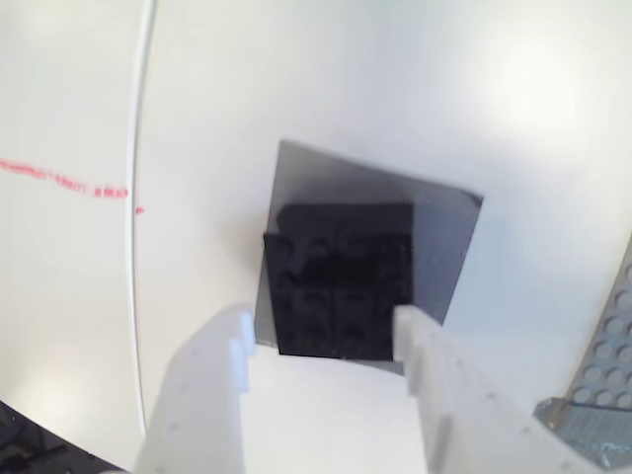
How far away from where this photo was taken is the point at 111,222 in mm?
146

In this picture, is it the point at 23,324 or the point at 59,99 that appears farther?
the point at 23,324

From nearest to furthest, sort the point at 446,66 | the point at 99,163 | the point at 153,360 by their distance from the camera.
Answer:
the point at 446,66, the point at 99,163, the point at 153,360

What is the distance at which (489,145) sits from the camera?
0.12m

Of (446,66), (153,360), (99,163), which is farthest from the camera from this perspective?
(153,360)

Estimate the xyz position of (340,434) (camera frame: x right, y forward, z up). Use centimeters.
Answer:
(-0.2, 15.7, -6.8)

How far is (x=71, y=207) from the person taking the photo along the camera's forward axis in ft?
0.48

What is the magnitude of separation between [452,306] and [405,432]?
0.153 feet

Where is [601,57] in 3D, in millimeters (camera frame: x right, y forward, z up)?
(60, 108, 37)

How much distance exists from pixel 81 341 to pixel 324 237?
109 mm

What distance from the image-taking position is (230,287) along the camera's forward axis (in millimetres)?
146

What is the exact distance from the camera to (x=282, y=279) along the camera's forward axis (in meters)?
0.12

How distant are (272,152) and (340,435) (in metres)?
0.09

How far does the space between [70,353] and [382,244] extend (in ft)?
0.42

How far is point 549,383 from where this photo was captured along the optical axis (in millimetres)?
139

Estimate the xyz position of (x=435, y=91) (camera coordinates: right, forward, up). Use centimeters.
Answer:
(2.0, 11.9, 2.8)

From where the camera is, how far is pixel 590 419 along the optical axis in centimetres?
13.7

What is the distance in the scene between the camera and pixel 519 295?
5.19 inches

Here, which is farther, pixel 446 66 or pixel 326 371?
pixel 326 371

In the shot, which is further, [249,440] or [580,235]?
[249,440]

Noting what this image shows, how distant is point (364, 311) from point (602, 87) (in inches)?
3.04

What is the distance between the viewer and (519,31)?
0.363ft

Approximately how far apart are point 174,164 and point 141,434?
0.362ft
